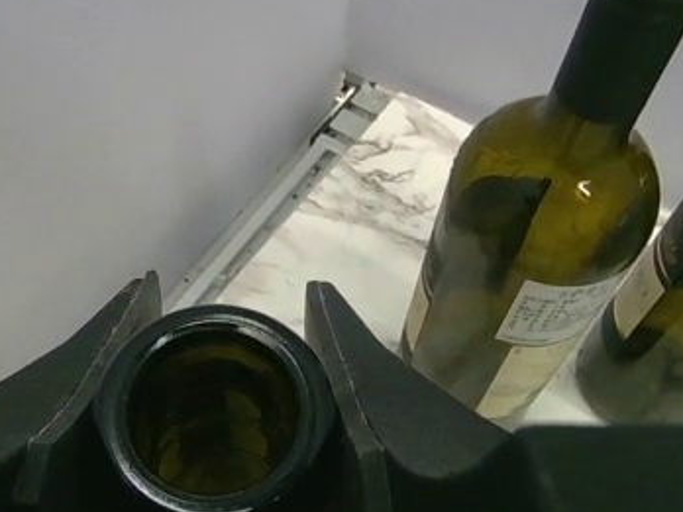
Of point [20, 152] and point [142, 138], the camera is farther from point [142, 138].
Point [568, 240] appears at a camera distance of 268mm.
The 3D distance between point [20, 152] and point [556, 110] comes to 206mm.
From the lens, point [556, 110] is about 253mm away.
The camera is separated from point [103, 59] by 321mm.
